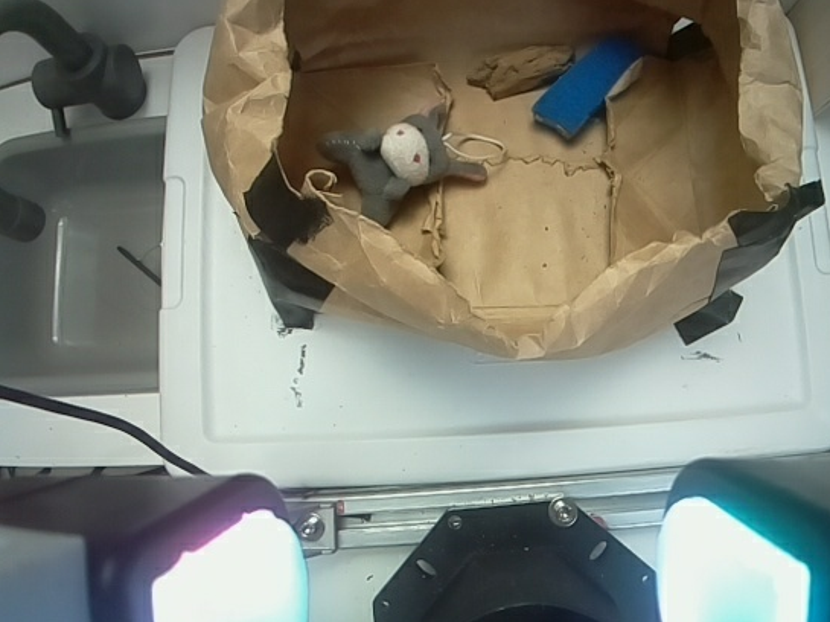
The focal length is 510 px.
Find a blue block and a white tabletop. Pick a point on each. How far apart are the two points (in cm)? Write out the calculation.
Blue block: at (588, 84), depth: about 28.3 cm
White tabletop: at (500, 401), depth: about 28.8 cm
Difference in the image plane: about 18.9 cm
Depth difference = 28.8 - 28.3 = 0.5 cm
Straight-line distance = sqrt(difference in the image plane^2 + depth difference^2) = sqrt(18.9^2 + 0.5^2) = 18.9 cm
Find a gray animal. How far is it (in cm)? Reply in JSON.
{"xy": [398, 159], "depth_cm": 25.9}
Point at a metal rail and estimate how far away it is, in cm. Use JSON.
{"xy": [439, 505], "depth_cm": 28.0}
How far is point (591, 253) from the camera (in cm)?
29.4
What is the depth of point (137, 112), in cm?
32.2
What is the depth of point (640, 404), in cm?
28.8
